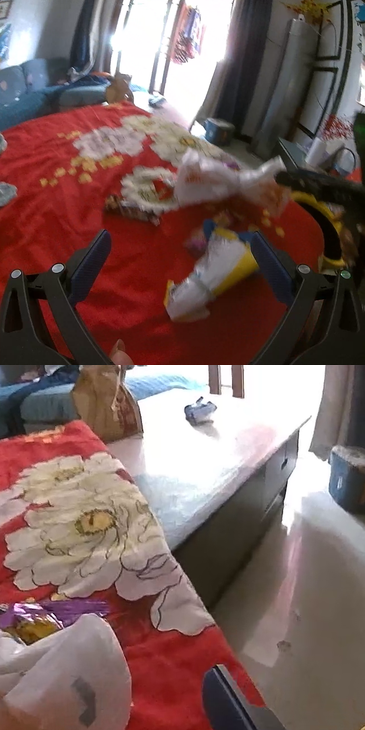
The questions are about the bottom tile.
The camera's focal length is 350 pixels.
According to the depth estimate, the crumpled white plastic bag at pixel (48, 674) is 11 centimetres from the camera.
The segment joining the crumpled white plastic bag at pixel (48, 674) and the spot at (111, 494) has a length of 29 centimetres.
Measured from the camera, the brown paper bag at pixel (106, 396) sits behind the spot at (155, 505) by 25 centimetres.
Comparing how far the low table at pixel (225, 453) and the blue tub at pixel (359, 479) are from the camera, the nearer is the low table.
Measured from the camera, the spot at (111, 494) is 38 centimetres away.
